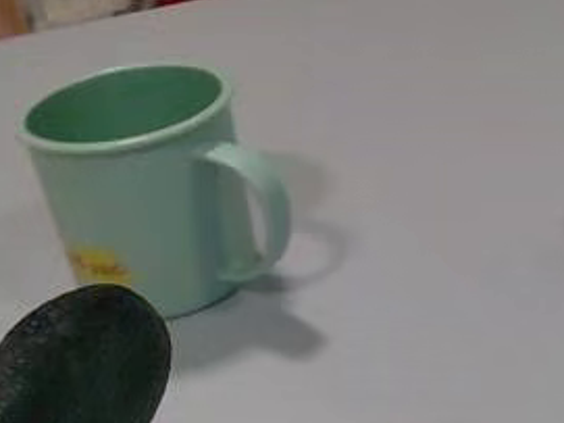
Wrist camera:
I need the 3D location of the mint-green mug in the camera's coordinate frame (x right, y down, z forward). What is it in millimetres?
(-71, -33, 287)
